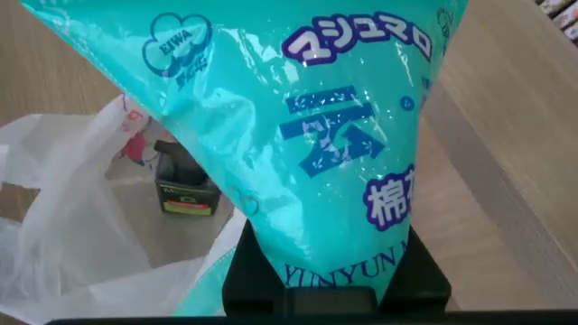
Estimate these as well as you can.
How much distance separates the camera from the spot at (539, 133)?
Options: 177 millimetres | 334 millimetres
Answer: 177 millimetres
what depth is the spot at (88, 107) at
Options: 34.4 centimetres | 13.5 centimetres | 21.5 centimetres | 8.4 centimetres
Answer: 34.4 centimetres
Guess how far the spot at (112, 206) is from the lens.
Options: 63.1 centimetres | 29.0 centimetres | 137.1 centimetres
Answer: 29.0 centimetres
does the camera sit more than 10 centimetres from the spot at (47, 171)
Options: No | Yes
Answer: Yes
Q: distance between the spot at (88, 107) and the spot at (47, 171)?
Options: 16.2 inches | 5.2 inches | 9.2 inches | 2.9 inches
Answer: 5.2 inches
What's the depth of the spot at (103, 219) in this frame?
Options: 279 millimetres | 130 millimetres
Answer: 279 millimetres
